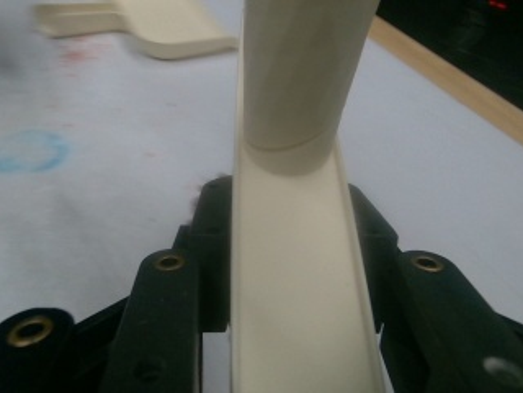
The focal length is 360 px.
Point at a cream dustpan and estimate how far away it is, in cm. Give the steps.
Position in the image: (172, 27)
Opposite edges: (41, 29), (223, 29)
Size in the image = 223 - 41 = 182 px
True size ~ 18.3 cm
Depth = focal length * true size / size in the image = 360 * 18.3 / 182 = 36.2 cm
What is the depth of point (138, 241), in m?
0.22
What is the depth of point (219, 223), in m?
0.09
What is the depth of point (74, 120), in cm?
28.1
